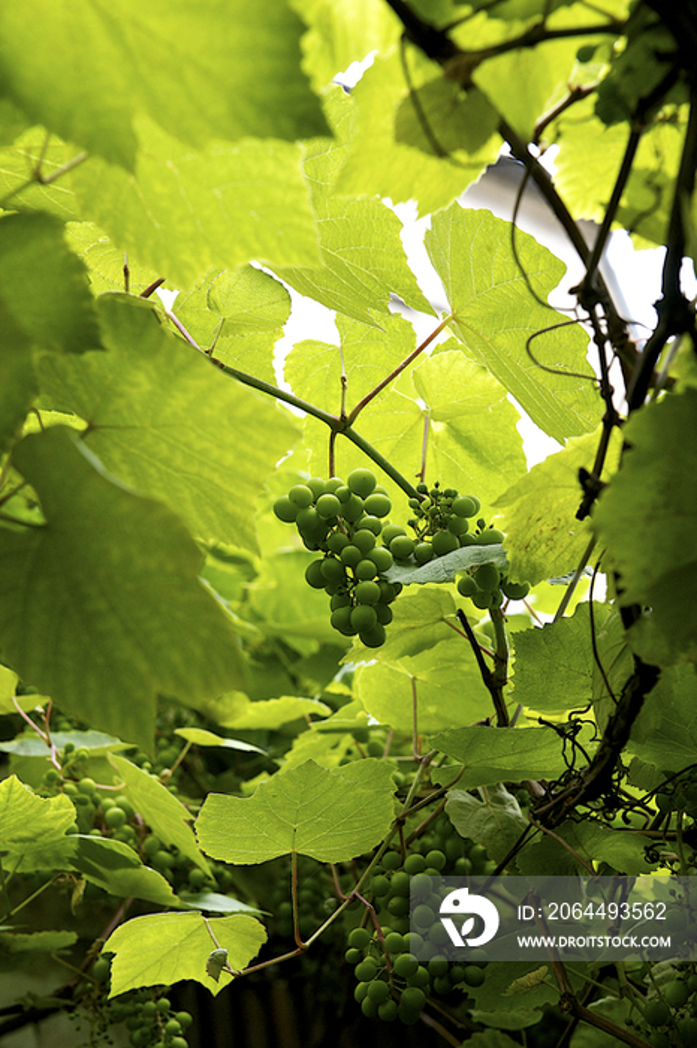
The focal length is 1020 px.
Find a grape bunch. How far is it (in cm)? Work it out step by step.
Location: (347, 550)
Endpoints: (326, 481), (376, 647)
Span in the image = √((376 - 326)² + (647 - 481)²) = 173 px
Actual span ≈ 10.9 cm
Depth = focal length × actual span / span in the image = 1020 × 10.9 / 173 = 64.3 cm
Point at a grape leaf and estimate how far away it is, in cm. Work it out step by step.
Location: (172, 421)
Endpoints: (88, 355), (256, 544)
Span in the image = √((256 - 88)² + (544 - 355)²) = 253 px
Actual span ≈ 11.7 cm
Depth = focal length × actual span / span in the image = 1020 × 11.7 / 253 = 47.2 cm
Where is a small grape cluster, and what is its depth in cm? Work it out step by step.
Location: (419, 946)
Endpoints: (388, 1021), (446, 818)
Span in the image = √((446 - 388)² + (1021 - 818)²) = 211 px
Actual span ≈ 14.8 cm
Depth = focal length × actual span / span in the image = 1020 × 14.8 / 211 = 71.5 cm
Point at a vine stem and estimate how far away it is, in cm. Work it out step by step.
Location: (302, 406)
Endpoints: (165, 313), (416, 490)
Span in the image = √((416 - 165)² + (490 - 313)²) = 307 px
Actual span ≈ 20.6 cm
Depth = focal length × actual span / span in the image = 1020 × 20.6 / 307 = 68.4 cm
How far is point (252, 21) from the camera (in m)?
0.384
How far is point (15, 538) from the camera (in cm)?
44.6
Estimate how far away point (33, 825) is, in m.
0.704
